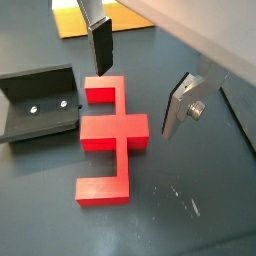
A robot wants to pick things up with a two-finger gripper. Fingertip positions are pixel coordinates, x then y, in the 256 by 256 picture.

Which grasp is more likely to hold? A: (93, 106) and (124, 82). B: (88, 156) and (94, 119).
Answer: B

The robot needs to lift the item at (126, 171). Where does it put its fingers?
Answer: [[90, 162], [100, 114]]

